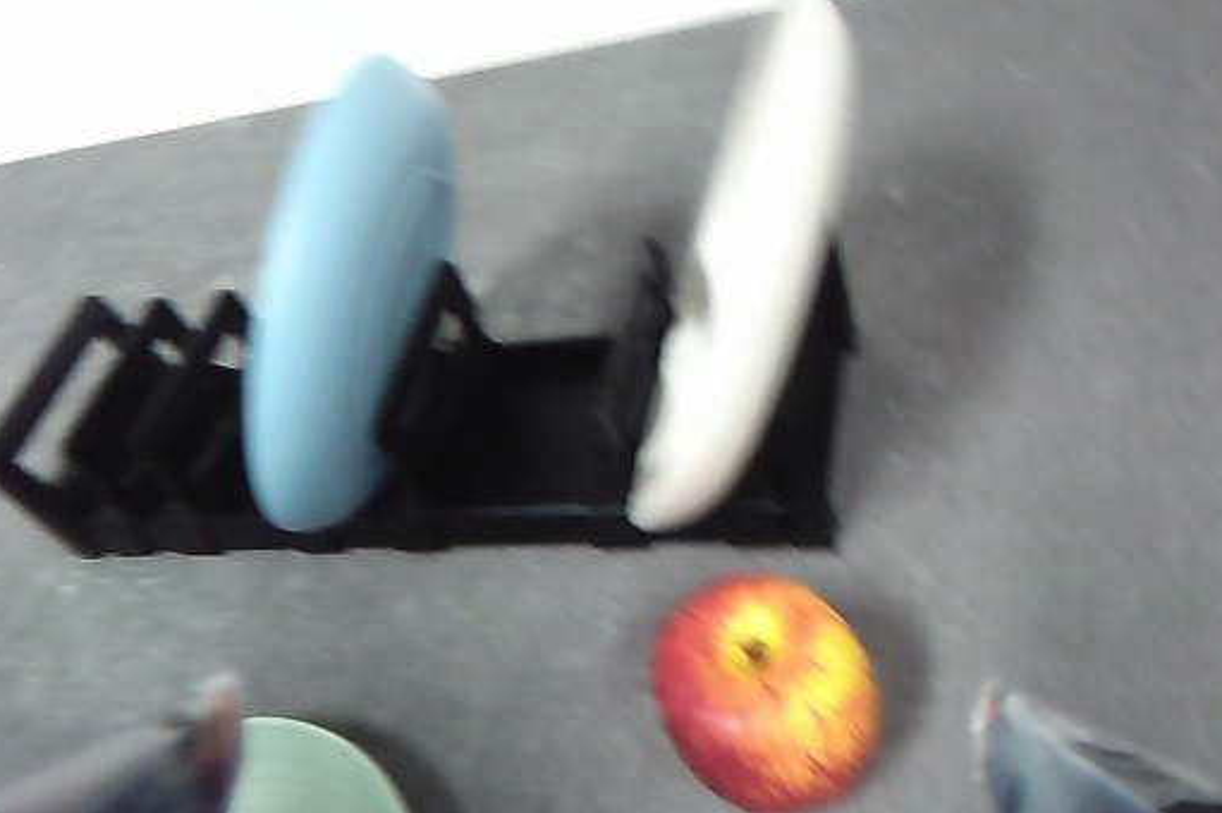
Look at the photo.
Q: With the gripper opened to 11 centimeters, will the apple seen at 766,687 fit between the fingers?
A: yes
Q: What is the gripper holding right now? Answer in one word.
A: Nothing
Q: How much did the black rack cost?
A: The photo can't tell me what the rack cost.
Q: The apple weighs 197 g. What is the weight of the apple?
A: The apple weighs 197 g.
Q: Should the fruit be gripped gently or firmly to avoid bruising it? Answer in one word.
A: Gently
